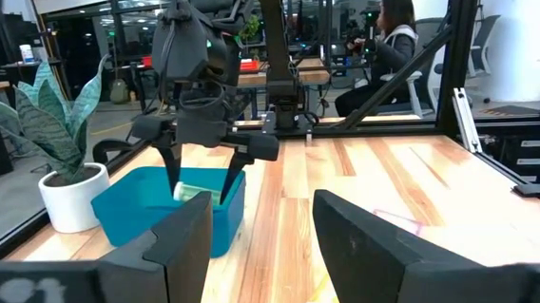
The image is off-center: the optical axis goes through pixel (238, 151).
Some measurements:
Input: Using the camera's axis convention (x right, y down, z forward), give the vector in mm that goes from the gripper's fingertips to the green plant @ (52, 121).
Output: (-244, -57, 276)
